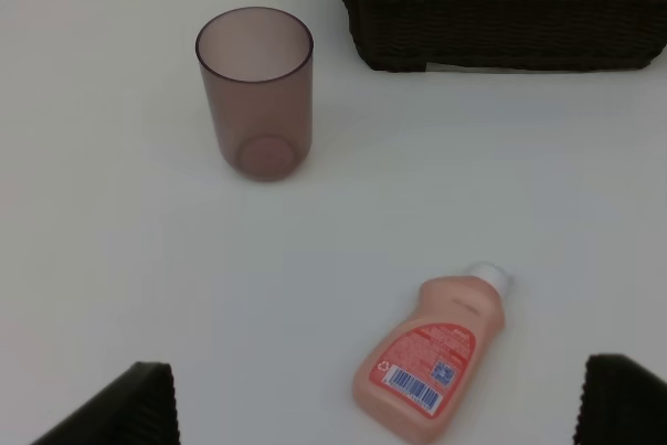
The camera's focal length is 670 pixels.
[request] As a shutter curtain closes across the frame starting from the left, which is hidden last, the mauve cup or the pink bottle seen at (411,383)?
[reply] the pink bottle
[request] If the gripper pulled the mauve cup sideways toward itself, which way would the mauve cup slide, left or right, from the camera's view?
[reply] right
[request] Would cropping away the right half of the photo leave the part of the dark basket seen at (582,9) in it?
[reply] no
